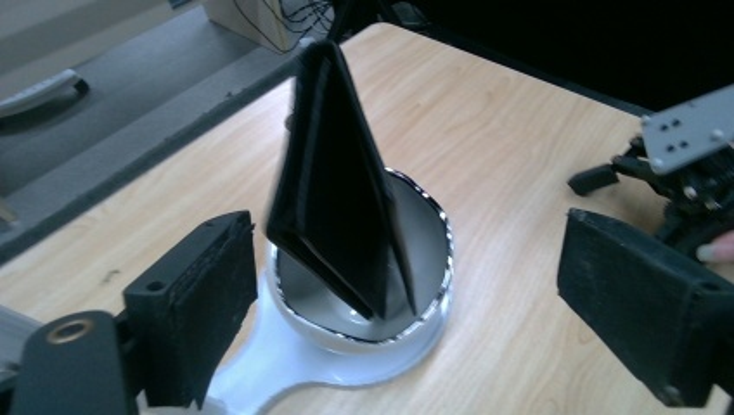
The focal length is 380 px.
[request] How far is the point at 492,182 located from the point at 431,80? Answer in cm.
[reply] ~19.0 cm.
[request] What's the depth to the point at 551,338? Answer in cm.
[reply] ~30.2 cm.
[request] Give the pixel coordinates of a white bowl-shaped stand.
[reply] 424,234
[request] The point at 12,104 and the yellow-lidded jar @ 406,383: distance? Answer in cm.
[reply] I don't see the yellow-lidded jar anywhere in the frame.
